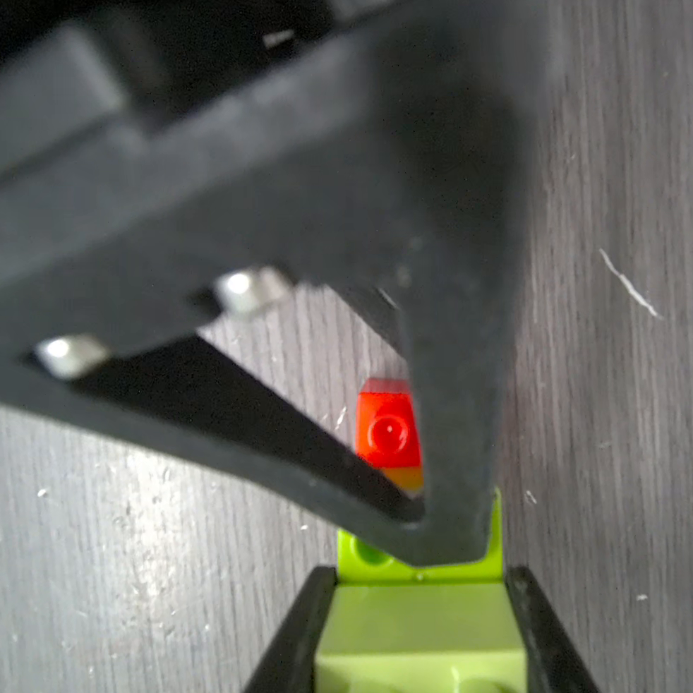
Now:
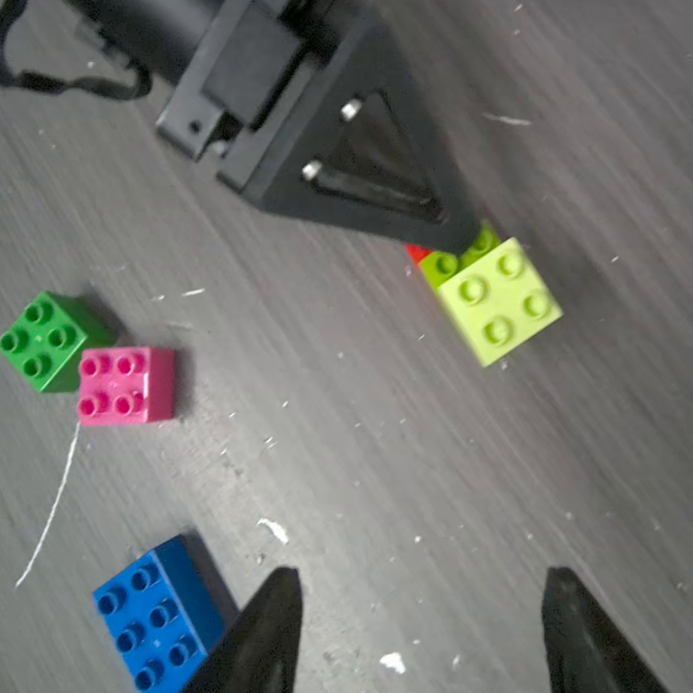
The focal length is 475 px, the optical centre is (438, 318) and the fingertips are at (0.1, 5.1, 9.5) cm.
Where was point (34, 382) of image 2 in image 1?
out of view
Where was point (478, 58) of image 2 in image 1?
[649, 153]
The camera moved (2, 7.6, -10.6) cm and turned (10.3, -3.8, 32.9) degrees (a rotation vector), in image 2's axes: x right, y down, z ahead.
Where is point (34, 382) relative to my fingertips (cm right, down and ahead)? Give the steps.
In image 1: out of view, so can't triangulate
Depth ~ 21.3 cm
Right of the camera ~ -18.1 cm
Down from the camera ~ 2.7 cm
Offset = (right, down, depth) - fingertips = (-18.1, 2.7, 21.3) - (0.1, 5.1, 9.5) = (-18.2, -2.4, 11.8) cm
Between the fingers? no
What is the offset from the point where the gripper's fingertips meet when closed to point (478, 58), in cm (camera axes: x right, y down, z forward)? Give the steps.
In image 1: (649, 153)
Lens distortion: small
Without the rotation = (649, 153) rotated by (-10.3, 3.8, -32.9) degrees = (574, 146)
Shift in x = 574 - 478 = 96 px
Pixels from centre = 574 - 438 = 136 px
Depth = (focal length * move right - pixels from centre * move ahead) / shift = (475 * 2 - 136 * (-10.6)) / 96 = (950 - (-1441.6)) / 96 = 2391.6 / 96 = 24.9 cm
Right of the camera ~ 2.1 cm
Down from the camera ~ -12.7 cm
Offset = (right, down, depth) - fingertips = (2.1, -12.7, 24.9) - (0.1, 5.1, 9.5) = (2.0, -17.8, 15.4) cm
Between the fingers? no
